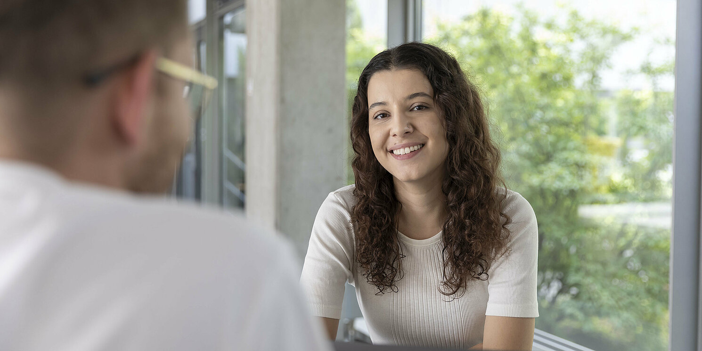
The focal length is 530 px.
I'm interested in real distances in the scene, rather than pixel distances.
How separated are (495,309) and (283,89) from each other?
231 cm

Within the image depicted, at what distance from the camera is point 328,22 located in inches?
142

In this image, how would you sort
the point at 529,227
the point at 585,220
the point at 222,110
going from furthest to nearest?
the point at 222,110 > the point at 585,220 > the point at 529,227

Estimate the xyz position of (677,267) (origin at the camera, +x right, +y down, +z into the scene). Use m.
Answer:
(1.15, 0.32, 1.85)

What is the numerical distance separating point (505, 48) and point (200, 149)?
3763mm

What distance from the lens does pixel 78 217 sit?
0.44 m

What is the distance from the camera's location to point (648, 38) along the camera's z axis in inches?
91.0

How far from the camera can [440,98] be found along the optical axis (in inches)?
68.3

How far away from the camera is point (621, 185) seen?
254 centimetres

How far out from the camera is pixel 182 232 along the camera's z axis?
0.45 metres

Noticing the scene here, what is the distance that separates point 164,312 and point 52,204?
0.13 m

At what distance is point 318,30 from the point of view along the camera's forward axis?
3.58m

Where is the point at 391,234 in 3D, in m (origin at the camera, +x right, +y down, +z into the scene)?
(0.13, 0.20, 1.74)

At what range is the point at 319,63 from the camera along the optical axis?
3.59 metres

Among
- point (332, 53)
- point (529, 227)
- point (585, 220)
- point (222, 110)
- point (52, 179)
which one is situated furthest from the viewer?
point (222, 110)

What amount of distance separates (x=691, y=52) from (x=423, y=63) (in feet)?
3.07

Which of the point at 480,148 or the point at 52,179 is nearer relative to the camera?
the point at 52,179

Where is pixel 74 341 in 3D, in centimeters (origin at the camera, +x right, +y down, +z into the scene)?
(-22, 13, 41)

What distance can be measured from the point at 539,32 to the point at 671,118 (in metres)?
1.04

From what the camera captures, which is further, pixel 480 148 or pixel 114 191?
pixel 480 148

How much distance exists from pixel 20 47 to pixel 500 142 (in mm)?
1877

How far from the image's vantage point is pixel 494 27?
3250 millimetres

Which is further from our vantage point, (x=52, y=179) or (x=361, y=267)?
(x=361, y=267)
